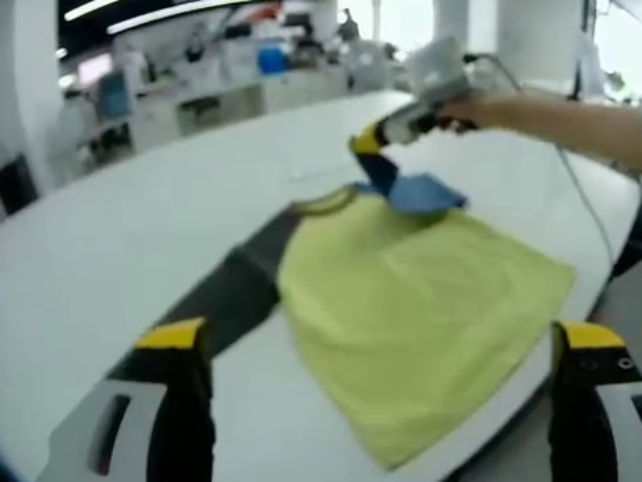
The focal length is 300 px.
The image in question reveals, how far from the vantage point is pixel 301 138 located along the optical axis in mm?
851

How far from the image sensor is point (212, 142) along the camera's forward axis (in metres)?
0.92

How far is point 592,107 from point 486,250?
0.850 feet

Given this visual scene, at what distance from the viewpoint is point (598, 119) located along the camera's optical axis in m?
0.19

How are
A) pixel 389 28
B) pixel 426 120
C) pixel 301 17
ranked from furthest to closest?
pixel 389 28, pixel 301 17, pixel 426 120

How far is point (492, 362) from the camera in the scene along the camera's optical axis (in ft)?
0.86

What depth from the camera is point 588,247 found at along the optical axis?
1.142 feet

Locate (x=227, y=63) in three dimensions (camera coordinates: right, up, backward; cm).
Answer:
(-86.1, 143.5, -209.4)

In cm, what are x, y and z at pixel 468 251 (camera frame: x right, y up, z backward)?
(21.7, -2.0, -40.2)

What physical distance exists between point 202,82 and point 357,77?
4.610 feet

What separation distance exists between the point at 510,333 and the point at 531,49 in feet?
17.24

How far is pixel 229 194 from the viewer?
62.5 centimetres

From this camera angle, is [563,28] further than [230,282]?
Yes

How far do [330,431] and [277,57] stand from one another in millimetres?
2672

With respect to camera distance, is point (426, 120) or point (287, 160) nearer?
point (426, 120)

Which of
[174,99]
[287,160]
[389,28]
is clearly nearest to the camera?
[287,160]

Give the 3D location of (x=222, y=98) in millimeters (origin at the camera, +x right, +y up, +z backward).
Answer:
(-1883, 2446, -4682)

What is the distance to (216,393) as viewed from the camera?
0.938 ft

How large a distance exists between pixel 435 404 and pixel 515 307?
6.58 inches

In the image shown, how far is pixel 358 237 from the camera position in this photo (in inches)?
18.18

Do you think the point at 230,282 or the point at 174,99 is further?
the point at 174,99

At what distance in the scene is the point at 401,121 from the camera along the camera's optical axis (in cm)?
33.0

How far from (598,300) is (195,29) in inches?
278.55
